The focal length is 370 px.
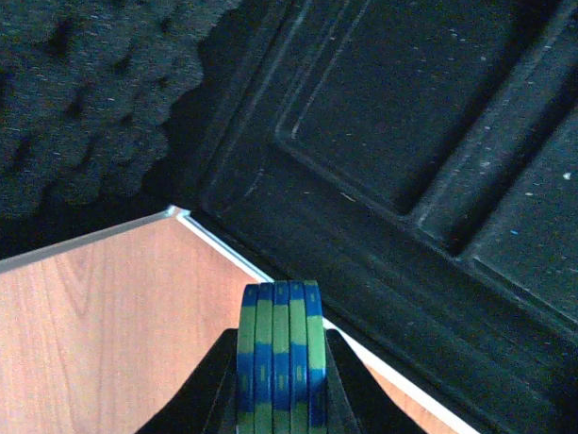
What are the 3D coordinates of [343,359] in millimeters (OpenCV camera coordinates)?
(11, 28, 73)

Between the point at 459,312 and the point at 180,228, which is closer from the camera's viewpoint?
the point at 459,312

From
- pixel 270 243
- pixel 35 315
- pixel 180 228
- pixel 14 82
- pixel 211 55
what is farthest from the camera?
pixel 35 315

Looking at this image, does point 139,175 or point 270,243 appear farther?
point 270,243

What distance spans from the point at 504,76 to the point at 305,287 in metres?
0.126

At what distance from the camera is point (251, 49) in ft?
0.504

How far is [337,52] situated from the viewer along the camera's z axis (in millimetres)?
166

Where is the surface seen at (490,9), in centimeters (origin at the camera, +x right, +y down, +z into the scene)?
(8.0, -8.2, 14.6)

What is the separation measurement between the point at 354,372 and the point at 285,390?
0.013 metres

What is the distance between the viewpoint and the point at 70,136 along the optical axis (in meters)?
0.113

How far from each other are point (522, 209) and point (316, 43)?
112 millimetres

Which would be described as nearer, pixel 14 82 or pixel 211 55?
pixel 14 82

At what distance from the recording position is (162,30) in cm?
12.6

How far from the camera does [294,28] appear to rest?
0.157 meters

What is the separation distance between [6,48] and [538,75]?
17.4cm

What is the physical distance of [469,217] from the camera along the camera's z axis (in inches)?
6.21

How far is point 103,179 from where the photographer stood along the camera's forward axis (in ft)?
0.460

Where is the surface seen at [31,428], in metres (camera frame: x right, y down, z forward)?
(-0.195, 0.160, 0.271)

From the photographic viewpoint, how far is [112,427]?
0.803ft

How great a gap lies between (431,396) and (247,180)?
0.126 m

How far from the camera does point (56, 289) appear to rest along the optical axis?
0.248 metres

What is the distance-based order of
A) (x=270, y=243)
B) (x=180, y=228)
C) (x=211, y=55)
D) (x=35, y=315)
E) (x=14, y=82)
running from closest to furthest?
(x=14, y=82), (x=211, y=55), (x=270, y=243), (x=180, y=228), (x=35, y=315)

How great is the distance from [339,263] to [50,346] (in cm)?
22.2
